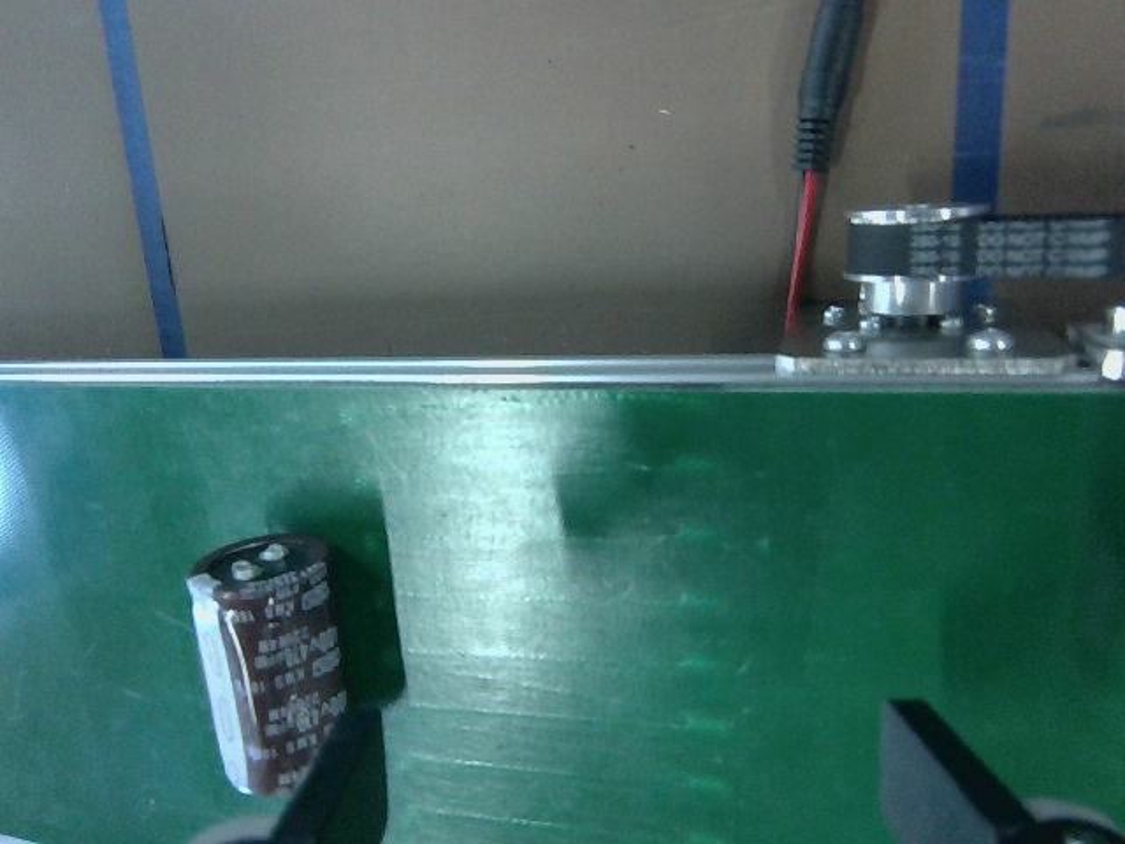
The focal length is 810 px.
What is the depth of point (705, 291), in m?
0.215
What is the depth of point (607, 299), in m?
0.224
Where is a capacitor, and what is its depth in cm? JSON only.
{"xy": [268, 632], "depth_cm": 17.7}
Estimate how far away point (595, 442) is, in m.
0.161
